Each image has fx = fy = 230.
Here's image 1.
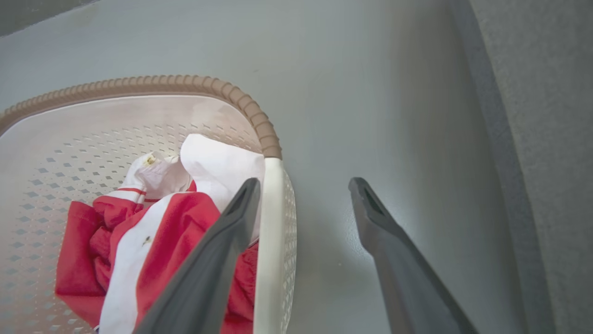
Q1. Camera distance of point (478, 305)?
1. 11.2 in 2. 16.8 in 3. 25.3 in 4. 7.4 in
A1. 4.

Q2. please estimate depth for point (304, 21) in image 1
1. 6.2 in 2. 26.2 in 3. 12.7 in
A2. 3.

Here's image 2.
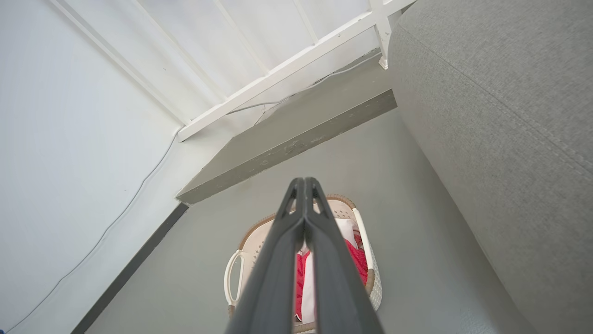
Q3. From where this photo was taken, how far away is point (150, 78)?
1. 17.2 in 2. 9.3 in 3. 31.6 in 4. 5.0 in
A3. 3.

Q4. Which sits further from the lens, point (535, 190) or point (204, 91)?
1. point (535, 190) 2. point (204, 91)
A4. 2.

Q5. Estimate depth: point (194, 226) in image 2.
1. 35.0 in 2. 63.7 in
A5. 1.

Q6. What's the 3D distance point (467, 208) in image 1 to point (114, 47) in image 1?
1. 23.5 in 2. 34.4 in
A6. 1.

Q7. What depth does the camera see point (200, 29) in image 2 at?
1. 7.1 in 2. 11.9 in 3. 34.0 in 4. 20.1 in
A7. 3.

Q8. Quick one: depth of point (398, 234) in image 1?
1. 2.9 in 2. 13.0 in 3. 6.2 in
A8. 1.

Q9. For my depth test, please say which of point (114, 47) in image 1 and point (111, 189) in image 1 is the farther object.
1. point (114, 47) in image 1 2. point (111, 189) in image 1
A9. 1.

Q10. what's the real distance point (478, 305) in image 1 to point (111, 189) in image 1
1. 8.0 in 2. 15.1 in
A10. 2.

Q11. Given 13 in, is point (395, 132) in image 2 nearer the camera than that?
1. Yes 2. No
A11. 2.

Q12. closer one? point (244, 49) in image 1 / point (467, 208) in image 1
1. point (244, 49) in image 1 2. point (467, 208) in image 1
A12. 2.

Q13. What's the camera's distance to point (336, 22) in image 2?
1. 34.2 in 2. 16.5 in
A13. 1.

